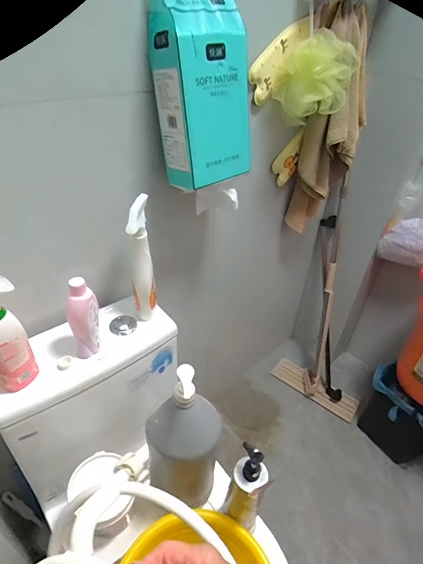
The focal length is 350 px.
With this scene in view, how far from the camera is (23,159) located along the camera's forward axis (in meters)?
0.709

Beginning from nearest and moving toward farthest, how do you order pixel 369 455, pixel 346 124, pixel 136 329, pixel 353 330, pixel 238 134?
1. pixel 238 134
2. pixel 136 329
3. pixel 346 124
4. pixel 369 455
5. pixel 353 330

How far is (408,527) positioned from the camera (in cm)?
116.5

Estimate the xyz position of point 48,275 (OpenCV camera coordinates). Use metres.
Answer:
(-0.366, -0.014, 0.788)

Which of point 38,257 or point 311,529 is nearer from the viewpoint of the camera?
point 38,257

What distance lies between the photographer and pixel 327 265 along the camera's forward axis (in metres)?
1.363

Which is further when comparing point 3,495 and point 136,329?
point 3,495

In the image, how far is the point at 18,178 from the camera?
0.720 metres

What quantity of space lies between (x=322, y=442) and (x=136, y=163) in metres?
1.262

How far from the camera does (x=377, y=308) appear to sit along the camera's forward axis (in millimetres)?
1500

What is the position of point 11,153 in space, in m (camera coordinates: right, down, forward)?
(-0.396, -0.255, 0.697)

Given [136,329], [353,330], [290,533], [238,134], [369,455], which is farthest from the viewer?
[353,330]

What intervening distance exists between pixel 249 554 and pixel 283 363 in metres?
1.058

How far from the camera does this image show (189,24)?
576 millimetres

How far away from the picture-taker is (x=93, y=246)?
0.795m

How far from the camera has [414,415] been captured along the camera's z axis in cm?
116.8

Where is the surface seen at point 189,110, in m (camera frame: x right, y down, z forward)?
(-0.040, -0.305, 0.625)

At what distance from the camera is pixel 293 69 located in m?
0.787

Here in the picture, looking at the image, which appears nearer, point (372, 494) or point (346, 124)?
point (346, 124)

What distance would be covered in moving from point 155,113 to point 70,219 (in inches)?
11.43

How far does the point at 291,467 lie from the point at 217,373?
45.8cm

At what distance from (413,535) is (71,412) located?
116.3cm

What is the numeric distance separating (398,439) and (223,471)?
2.872ft
